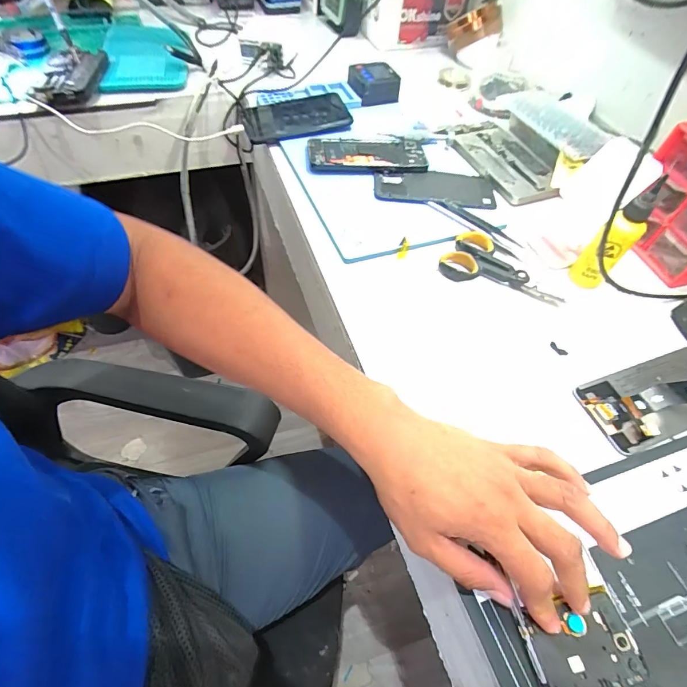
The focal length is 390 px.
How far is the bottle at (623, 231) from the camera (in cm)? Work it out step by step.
Endpoints: (667, 175), (572, 282)
Actual size ≈ 14.7 cm
Size in the image = sqrt((667 - 572)^2 + (282 - 175)^2) = 143 px
Depth = focal length * actual size / size in the image = 390 * 14.7 / 143 = 40.1 cm
